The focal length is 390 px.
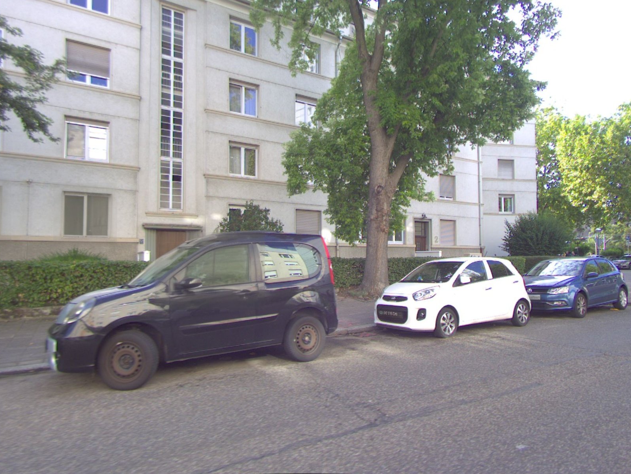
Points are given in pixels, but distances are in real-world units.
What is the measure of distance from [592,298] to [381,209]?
5.97 m

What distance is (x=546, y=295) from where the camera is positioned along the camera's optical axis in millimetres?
9514

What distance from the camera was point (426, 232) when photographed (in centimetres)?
2604

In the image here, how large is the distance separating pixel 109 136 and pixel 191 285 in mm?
14172

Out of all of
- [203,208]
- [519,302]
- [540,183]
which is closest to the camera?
[519,302]

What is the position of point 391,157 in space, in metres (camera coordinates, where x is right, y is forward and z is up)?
(2.75, 14.19, 2.78)

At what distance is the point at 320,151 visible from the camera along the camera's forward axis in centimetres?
1230

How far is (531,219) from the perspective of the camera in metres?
26.0

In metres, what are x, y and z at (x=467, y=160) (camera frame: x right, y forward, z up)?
(10.91, 28.29, 5.30)

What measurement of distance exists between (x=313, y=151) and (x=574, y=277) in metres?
8.12

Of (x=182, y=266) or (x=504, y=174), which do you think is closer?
(x=182, y=266)

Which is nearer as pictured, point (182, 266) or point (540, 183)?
point (182, 266)

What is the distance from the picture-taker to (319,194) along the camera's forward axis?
21494 mm

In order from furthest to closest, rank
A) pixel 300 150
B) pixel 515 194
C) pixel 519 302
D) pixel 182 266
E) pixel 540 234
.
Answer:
1. pixel 515 194
2. pixel 540 234
3. pixel 300 150
4. pixel 519 302
5. pixel 182 266

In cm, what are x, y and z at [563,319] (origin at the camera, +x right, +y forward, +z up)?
(545, 867, -174)

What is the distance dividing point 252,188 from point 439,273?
40.1ft

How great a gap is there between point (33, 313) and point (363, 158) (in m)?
11.0

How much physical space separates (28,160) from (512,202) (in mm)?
35546

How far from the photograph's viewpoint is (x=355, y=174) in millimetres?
13657

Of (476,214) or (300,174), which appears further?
(476,214)

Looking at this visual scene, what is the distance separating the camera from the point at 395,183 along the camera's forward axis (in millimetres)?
14572

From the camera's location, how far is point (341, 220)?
1484 centimetres

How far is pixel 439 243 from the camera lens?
2631 cm
